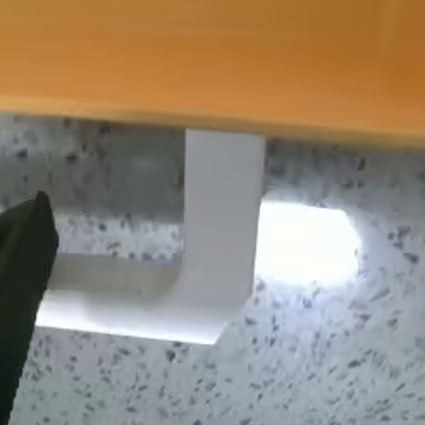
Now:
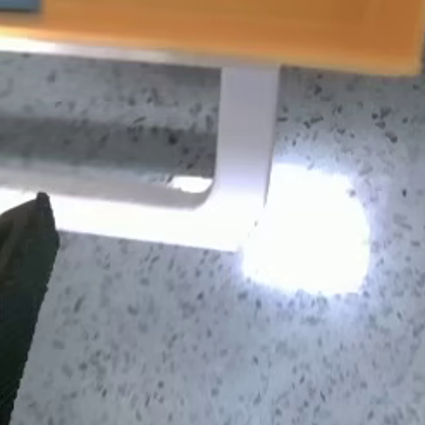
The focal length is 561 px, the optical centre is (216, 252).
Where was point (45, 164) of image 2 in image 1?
out of view
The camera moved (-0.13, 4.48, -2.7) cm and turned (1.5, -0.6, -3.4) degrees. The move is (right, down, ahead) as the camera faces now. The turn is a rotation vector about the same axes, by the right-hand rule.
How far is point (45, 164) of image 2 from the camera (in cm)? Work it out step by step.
Match in image 1: out of view, so can't triangulate
Depth by eye ≈ 19.7 cm
